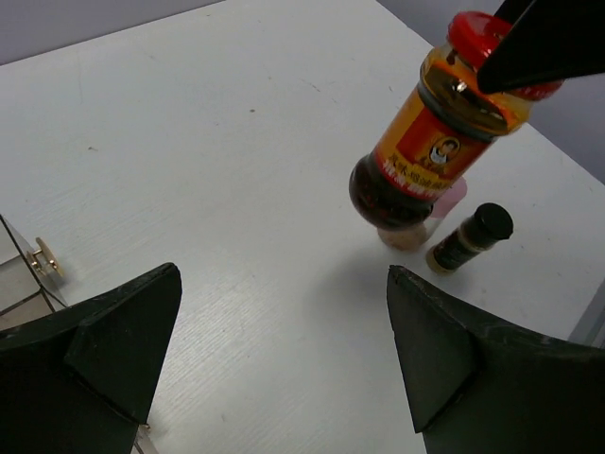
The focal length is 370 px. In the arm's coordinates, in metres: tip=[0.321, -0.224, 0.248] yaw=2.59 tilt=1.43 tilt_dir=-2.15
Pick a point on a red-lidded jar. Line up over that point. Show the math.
Red-lidded jar: at (448, 122)
Going straight down, the gripper lands at: (236, 374)
Gap right in the image ≈ 0.087 m
Gap up in the image ≈ 0.093 m
Image right, in the arm's axes = (cos(yaw), sin(yaw)) = (cos(2.59), sin(2.59)) = (-0.852, 0.524)
Image up, in the arm's axes = (-sin(yaw), cos(yaw)) = (-0.524, -0.852)
Move = gap right · image right + gap up · image up = 0.087 · (-0.852, 0.524) + 0.093 · (-0.524, -0.852) = (-0.123, -0.034) m
Goal = tip + move = (0.321, -0.224) + (-0.123, -0.034) = (0.198, -0.258) m
Length of the move = √((-0.123)² + (-0.034)²) = 0.128 m
Lined up before moving (within 0.02 m)? 0.128 ≥ 0.02, so no
